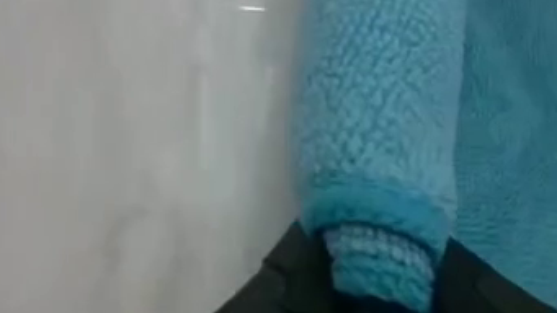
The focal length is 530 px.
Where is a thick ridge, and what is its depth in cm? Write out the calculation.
Position in the image: (387, 43)
Edges: (295, 114), (455, 126)
Span in pixels = sqrt((455 - 295)^2 + (126 - 114)^2) = 160 px
Actual span: about 2.7 cm
Depth = focal length * actual span / span in pixels = 530 * 2.7 / 160 = 8.9 cm
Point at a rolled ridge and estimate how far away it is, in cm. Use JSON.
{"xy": [374, 258], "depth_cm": 7.0}
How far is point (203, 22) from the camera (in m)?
0.147
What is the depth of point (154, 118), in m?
0.131
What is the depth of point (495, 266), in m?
0.134
